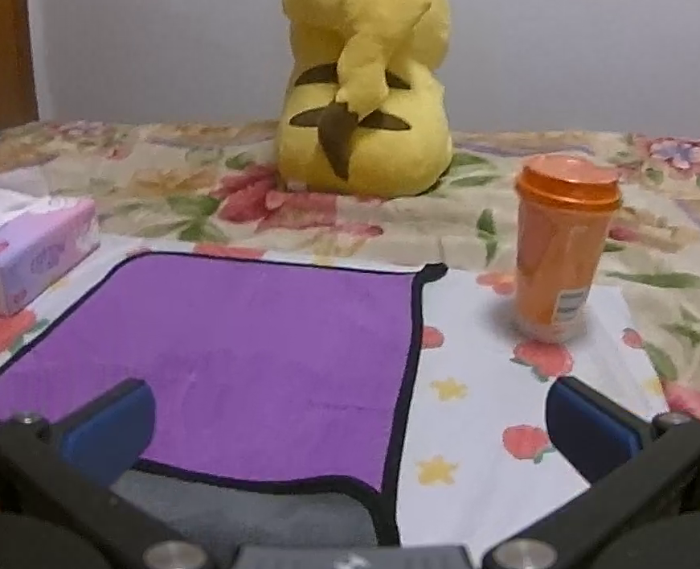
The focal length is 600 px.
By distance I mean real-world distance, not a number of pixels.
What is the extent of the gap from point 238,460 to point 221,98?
164.5cm

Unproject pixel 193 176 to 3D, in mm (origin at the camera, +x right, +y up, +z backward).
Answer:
(-239, 162, -874)

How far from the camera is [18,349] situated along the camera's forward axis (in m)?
0.419

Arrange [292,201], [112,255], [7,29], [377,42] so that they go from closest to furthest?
[112,255], [377,42], [292,201], [7,29]

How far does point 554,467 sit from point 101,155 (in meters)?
0.866

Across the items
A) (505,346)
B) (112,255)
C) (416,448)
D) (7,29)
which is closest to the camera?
(416,448)

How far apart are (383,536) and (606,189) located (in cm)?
27.8

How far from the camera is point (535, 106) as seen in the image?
164.4 centimetres

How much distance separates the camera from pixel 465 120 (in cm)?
170.3

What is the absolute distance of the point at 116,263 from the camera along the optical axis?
0.549m

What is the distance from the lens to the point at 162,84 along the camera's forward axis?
1.793 meters

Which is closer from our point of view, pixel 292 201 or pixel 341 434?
pixel 341 434

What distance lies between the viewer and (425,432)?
36.2cm

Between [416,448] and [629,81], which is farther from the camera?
[629,81]

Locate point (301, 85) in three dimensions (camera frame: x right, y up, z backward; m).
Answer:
(-0.065, 0.263, -0.759)

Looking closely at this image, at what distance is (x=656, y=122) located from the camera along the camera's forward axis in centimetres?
159.4

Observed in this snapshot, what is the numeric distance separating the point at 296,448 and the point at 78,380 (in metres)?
0.168

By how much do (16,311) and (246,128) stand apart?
66.2 centimetres

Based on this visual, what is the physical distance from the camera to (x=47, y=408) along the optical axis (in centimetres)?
35.9

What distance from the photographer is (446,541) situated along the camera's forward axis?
0.285m

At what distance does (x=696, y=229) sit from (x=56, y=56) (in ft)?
6.531

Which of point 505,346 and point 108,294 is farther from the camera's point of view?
point 108,294

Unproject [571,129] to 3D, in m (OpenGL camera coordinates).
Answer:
(0.664, 0.459, -1.656)
